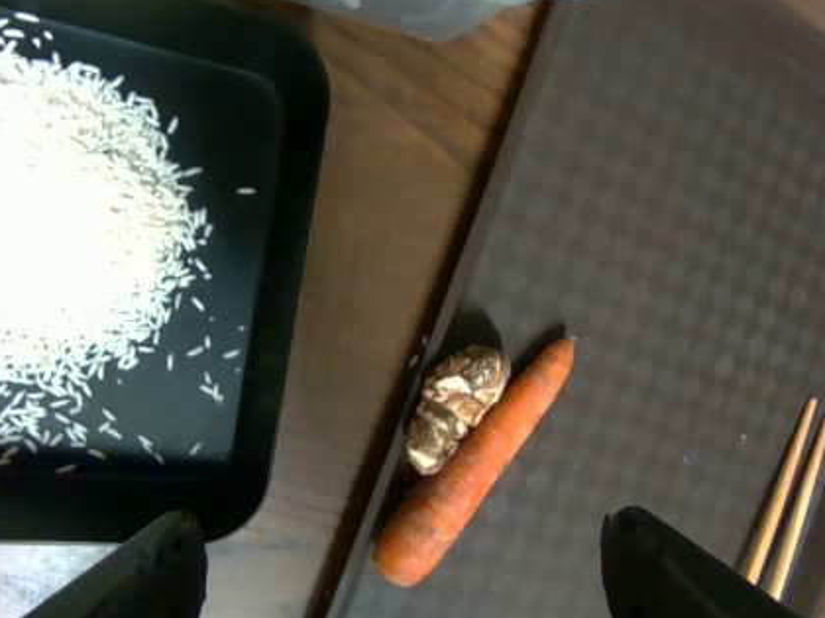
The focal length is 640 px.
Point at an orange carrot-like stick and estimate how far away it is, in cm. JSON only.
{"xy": [425, 528], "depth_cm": 26.8}
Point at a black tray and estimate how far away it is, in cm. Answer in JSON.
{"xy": [228, 71], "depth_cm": 24.8}
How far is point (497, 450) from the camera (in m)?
0.279
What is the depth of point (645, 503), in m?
0.341
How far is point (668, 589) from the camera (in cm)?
7.5
